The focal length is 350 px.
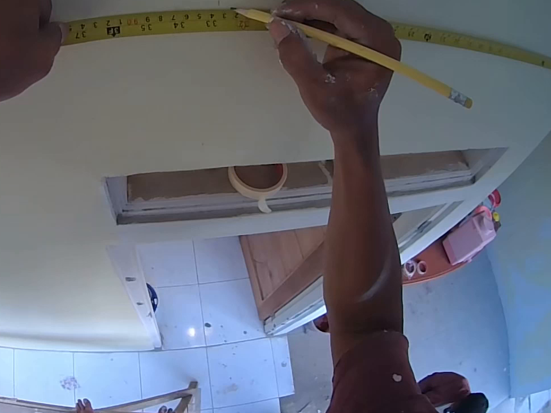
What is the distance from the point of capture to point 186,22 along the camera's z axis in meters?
0.23

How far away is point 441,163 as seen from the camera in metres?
0.73

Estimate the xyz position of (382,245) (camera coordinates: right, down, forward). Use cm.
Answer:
(11.0, 4.0, 33.9)

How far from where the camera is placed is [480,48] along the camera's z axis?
1.123ft

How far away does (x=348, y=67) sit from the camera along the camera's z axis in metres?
0.23

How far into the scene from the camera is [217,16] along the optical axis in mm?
236

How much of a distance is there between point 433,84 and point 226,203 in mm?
401

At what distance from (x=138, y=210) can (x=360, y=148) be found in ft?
1.18

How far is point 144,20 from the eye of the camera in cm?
21.7

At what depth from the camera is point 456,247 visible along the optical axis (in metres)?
2.42

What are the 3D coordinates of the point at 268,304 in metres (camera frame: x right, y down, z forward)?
(-0.026, 0.727, 2.553)

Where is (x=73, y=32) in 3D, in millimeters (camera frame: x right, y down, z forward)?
(-142, -128, 199)

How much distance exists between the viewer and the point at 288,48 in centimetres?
21.7

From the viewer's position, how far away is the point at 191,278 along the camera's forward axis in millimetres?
2742

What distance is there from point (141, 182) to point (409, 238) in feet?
2.84
